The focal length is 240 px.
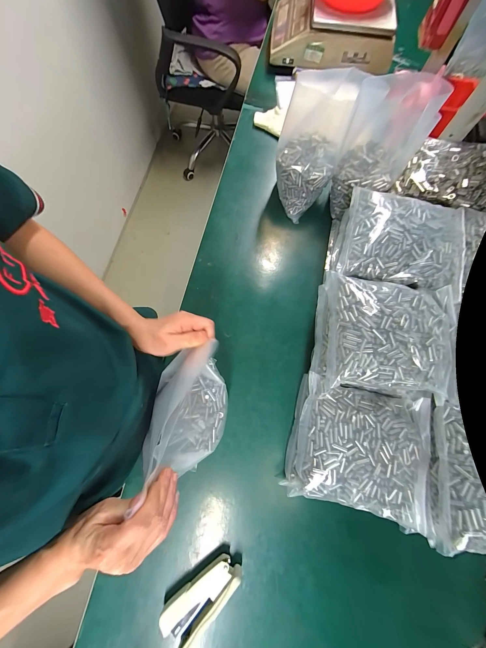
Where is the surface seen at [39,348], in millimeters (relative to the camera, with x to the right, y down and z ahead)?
(-124, 15, 148)

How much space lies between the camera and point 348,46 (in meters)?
0.610

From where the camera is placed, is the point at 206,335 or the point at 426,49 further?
the point at 426,49

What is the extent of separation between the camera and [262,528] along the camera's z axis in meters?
0.396

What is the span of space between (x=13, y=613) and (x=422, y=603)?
1.746ft

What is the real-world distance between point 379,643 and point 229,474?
31.3 cm

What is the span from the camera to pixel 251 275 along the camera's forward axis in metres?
0.510

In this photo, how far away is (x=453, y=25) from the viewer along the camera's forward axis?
1.612ft

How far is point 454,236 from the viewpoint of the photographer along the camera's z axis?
1.276ft

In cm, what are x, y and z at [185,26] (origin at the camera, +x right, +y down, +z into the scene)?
(-22.4, -116.1, 94.5)

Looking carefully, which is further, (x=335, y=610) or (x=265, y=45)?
(x=265, y=45)

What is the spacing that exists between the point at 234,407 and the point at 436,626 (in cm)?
43.8

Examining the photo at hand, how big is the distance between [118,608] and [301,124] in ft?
2.800

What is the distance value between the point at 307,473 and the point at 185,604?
0.253m

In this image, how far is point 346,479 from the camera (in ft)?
1.112

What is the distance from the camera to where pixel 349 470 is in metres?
0.341

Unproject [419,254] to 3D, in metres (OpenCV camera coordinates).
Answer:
(0.281, -0.111, 0.385)

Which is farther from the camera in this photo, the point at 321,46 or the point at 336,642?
the point at 321,46

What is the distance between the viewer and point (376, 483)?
0.346 metres

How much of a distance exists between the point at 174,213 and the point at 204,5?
0.833 m

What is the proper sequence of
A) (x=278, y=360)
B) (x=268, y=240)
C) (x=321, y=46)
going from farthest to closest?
(x=321, y=46), (x=268, y=240), (x=278, y=360)

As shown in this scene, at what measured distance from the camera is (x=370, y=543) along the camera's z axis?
0.390 metres

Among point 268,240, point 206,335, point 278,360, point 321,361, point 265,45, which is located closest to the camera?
point 206,335
